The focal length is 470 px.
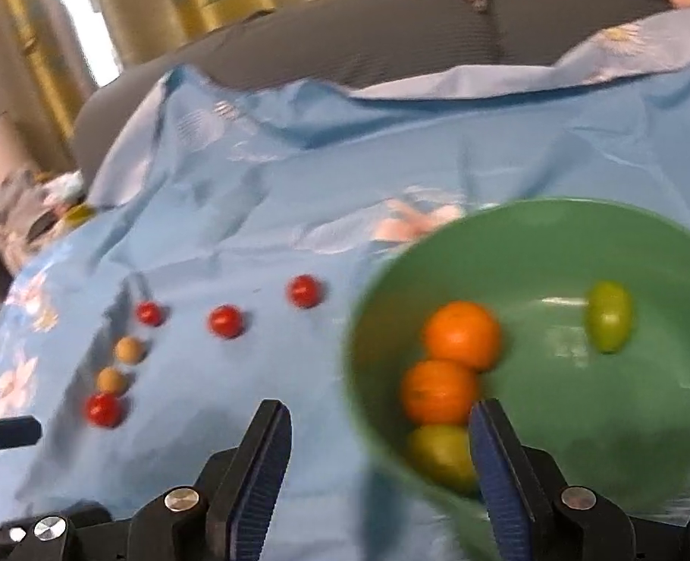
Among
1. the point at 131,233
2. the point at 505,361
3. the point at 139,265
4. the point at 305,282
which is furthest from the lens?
the point at 131,233

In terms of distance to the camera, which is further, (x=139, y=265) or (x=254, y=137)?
(x=254, y=137)

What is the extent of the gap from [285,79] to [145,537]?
66.2 centimetres

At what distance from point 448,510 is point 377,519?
68 mm

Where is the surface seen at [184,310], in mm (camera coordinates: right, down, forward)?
(-158, 28, 440)

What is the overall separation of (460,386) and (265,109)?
513mm

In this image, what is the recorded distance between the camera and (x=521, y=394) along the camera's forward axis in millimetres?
253

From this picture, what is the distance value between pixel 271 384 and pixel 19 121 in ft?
4.520

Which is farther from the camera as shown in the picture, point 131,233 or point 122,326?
point 131,233

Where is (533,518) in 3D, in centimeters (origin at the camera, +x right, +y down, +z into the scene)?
(3.2, 4.1, 6.8)

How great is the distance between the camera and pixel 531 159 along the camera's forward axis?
17.61 inches

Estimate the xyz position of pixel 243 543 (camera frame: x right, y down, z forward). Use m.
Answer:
(-0.019, 0.046, 0.072)

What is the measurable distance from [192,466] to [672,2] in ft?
2.588

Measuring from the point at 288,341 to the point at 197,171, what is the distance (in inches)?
16.07

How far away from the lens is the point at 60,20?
0.904 metres

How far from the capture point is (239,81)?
64.2cm

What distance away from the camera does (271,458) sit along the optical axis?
0.317ft

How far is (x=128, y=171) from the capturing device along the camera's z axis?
0.734 meters

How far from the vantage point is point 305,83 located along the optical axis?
0.599 meters

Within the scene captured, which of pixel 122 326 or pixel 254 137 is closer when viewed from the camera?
pixel 122 326

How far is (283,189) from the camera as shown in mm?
564

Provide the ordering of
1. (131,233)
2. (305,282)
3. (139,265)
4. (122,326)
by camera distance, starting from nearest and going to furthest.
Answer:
(305,282) → (122,326) → (139,265) → (131,233)

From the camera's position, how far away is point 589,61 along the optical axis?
487mm
